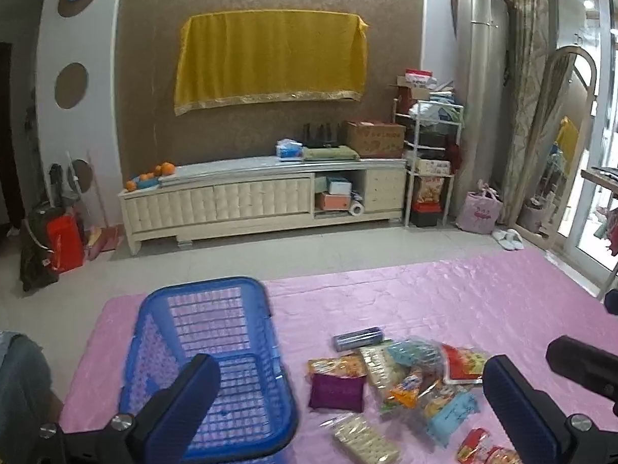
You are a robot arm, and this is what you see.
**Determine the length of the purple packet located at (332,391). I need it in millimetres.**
roughly 70 mm

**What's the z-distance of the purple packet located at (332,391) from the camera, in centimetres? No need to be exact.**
roughly 39 cm

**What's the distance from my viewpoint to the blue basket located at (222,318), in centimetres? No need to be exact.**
roughly 41 cm

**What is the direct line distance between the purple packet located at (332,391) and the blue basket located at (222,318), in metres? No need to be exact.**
roughly 0.18 m

